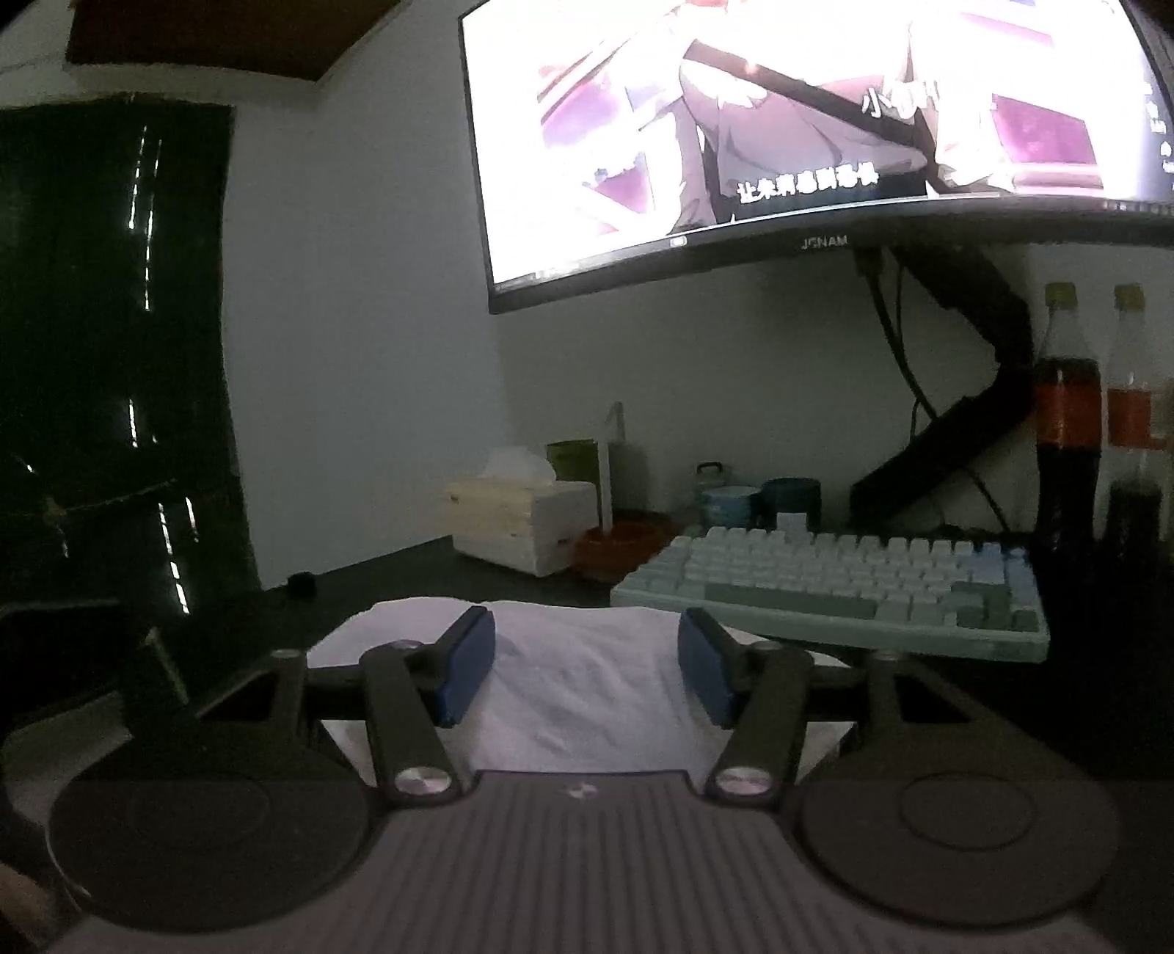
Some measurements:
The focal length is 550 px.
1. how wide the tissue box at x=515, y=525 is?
8.2 centimeters.
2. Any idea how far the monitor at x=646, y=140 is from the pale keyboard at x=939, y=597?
39.2 centimeters.
